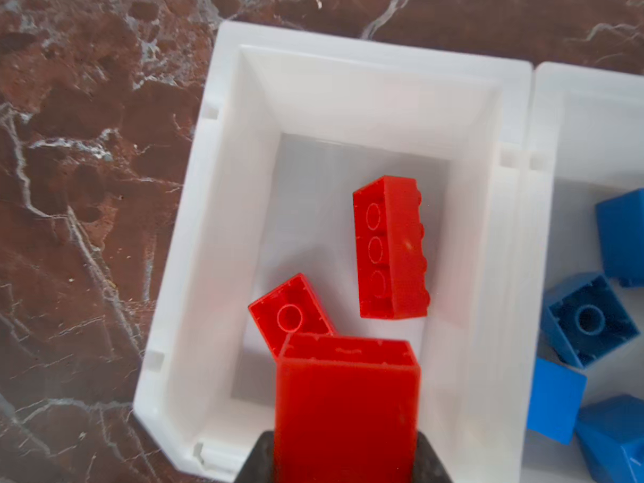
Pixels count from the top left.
Give me the range from the camera to the surface at (170, 97). No need to be exact. About 23 cm
Check if the surface at (12, 423) is closer to camera than the surface at (254, 138). No
Quick one: the surface at (579, 143) or the surface at (95, 429), which is farther out from the camera? The surface at (95, 429)
Which object, the surface at (499, 160) or the surface at (13, 403), has more distance to the camera? The surface at (13, 403)
